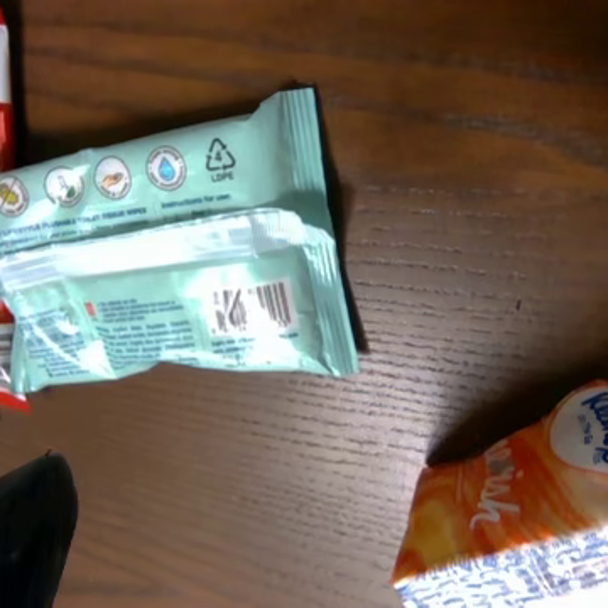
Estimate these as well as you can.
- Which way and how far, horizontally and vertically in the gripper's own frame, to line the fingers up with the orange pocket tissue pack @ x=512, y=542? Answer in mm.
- You'd move 40 millimetres right and 30 millimetres down.
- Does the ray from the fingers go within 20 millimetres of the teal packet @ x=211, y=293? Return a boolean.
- false
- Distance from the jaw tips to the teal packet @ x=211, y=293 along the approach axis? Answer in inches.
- Roughly 3.2 inches ahead of the tips.
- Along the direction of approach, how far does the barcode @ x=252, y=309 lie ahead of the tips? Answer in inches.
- 3.1 inches in the pointing direction.
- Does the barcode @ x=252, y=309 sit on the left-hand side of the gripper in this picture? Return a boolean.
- true
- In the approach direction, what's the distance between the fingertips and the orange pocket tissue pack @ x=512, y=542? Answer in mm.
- Approx. 18 millimetres.
